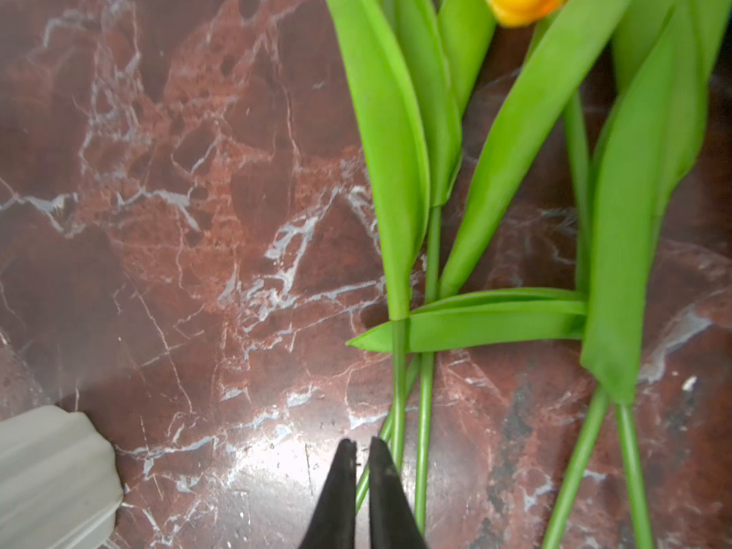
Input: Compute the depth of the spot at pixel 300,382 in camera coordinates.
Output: Depth: 5.7 in.
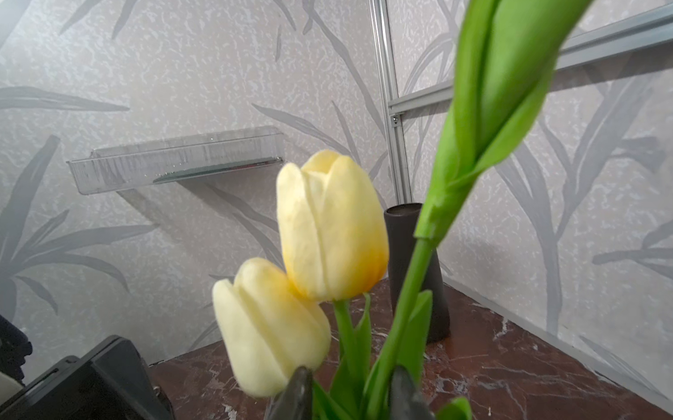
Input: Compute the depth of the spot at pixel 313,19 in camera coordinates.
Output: Depth: 27.5 in.
